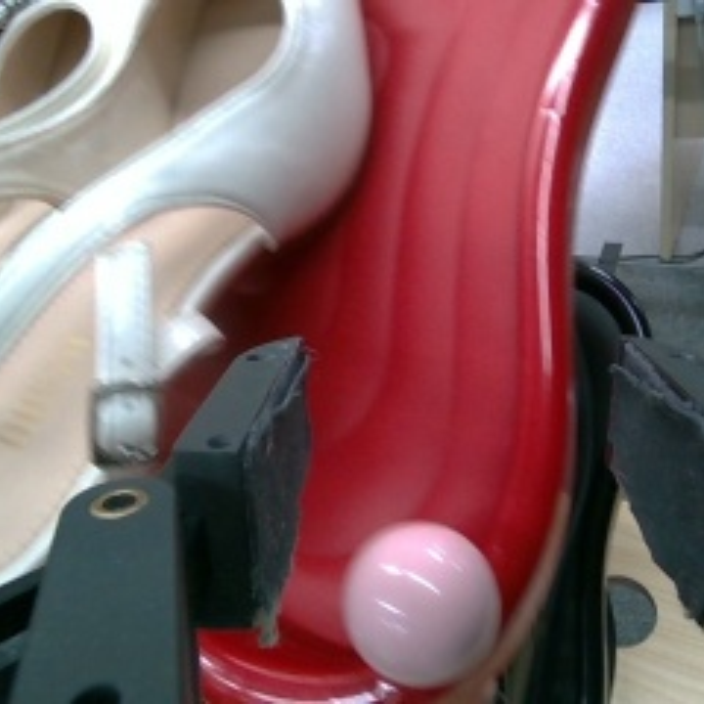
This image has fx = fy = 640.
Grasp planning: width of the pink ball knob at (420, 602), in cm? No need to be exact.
about 3 centimetres
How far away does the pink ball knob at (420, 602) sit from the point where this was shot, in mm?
about 123 millimetres
